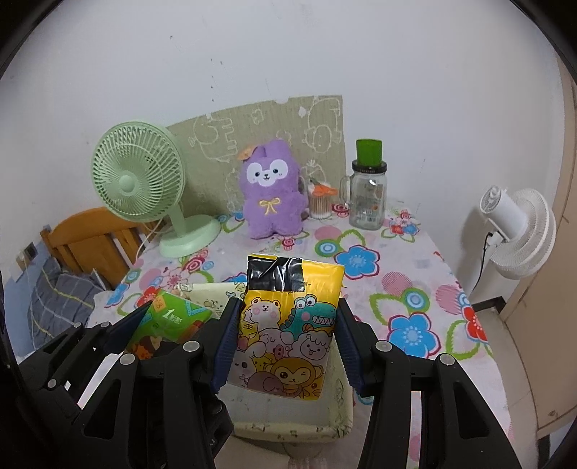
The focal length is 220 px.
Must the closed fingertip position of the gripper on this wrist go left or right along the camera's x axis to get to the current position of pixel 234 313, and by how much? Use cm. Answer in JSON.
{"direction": "left", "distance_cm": 2.6}

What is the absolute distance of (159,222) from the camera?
0.59 metres

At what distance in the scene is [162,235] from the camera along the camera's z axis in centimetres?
52.7

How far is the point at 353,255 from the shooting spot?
15.69 inches

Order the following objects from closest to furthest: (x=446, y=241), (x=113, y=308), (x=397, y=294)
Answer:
(x=397, y=294) < (x=113, y=308) < (x=446, y=241)

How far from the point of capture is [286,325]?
103mm

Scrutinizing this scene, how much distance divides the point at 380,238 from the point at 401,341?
0.23 metres

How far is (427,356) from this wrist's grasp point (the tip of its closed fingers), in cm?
22.6

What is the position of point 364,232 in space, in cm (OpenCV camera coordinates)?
(16.5, -3.1, 45.1)

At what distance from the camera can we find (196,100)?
0.42 metres

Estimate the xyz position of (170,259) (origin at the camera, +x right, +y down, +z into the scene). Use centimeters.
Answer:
(-27.3, 2.9, 47.0)

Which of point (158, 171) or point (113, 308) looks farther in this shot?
point (113, 308)

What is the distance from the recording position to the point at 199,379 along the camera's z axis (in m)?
0.06

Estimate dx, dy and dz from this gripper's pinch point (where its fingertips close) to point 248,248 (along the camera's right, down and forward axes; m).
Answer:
(-0.082, -0.035, 0.336)

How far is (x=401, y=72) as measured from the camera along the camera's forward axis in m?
0.35

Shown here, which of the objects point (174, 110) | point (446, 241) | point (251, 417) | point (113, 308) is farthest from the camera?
point (446, 241)

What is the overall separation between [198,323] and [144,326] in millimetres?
42

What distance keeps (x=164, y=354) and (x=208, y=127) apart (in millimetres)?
528

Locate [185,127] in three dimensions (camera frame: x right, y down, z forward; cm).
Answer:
(-26.0, -30.7, 46.7)

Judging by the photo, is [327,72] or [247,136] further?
[247,136]

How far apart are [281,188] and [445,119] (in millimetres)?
485

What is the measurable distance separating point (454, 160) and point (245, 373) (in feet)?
2.27

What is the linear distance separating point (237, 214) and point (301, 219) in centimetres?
18.4

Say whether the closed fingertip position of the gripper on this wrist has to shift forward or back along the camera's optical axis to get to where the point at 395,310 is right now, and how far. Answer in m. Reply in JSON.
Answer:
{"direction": "forward", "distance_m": 0.158}

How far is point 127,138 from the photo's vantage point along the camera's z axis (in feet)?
0.91

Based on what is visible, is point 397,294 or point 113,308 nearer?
point 397,294

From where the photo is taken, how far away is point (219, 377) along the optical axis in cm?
7.2
